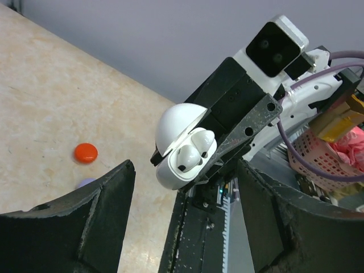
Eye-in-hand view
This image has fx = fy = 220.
For the fingertips to be even with the red disc located at (86, 152), the arm must advance 20 cm.
Relative to my fingers, the red disc located at (86, 152) is on my left.
The distance separating the lid located at (173, 121) from the fingertips is 4 cm.
